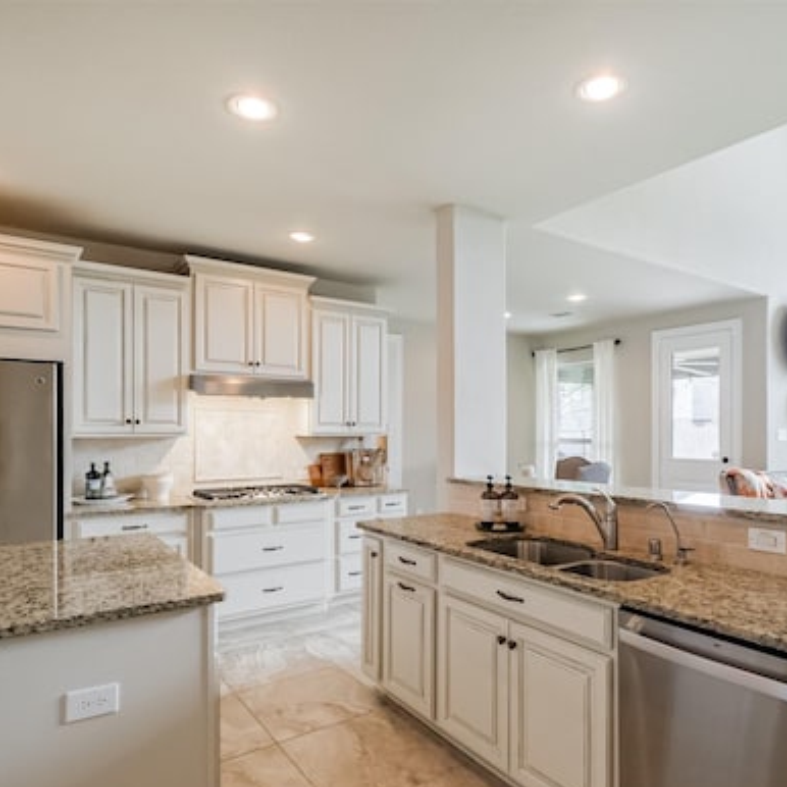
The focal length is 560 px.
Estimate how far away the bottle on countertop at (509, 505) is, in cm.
269.5
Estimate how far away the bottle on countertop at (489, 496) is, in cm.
270.3
